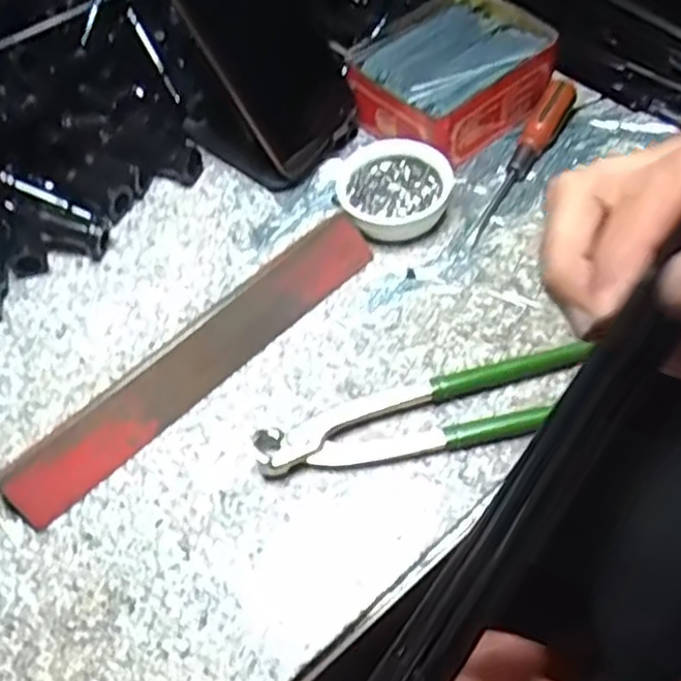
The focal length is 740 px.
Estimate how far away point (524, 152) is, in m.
0.477
